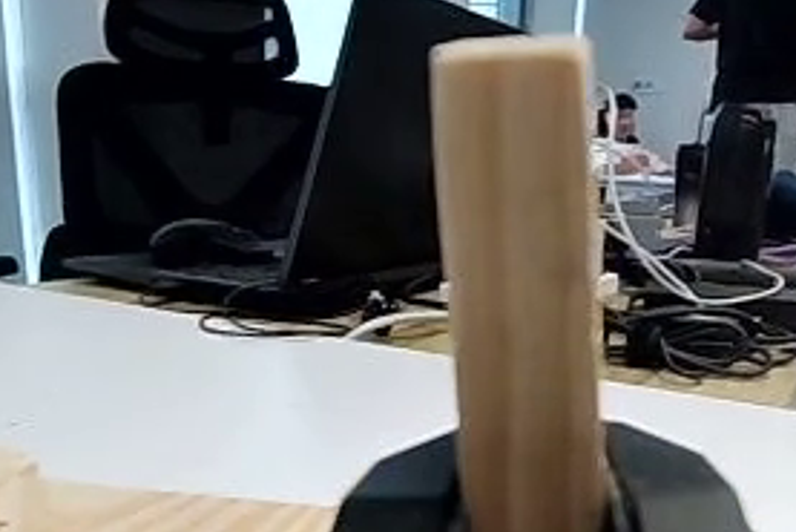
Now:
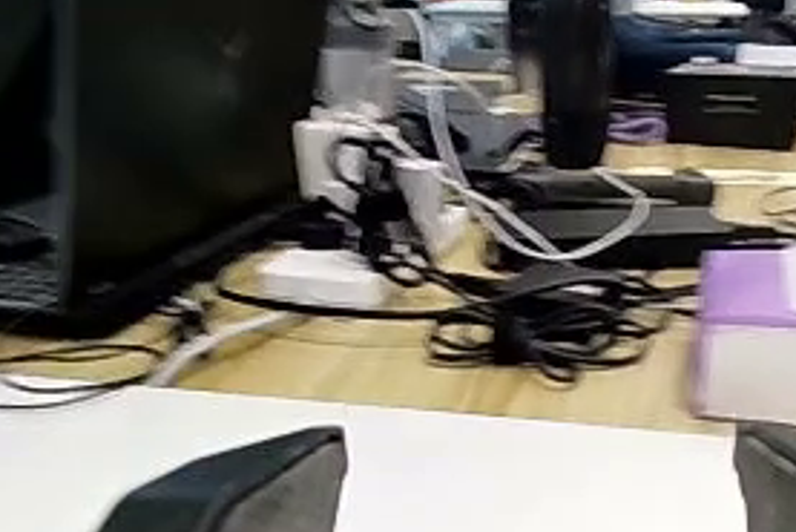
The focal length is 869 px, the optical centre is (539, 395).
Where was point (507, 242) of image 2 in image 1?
[654, 287]
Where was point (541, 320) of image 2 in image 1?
[675, 332]
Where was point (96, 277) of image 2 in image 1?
[308, 272]
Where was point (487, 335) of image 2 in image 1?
[622, 339]
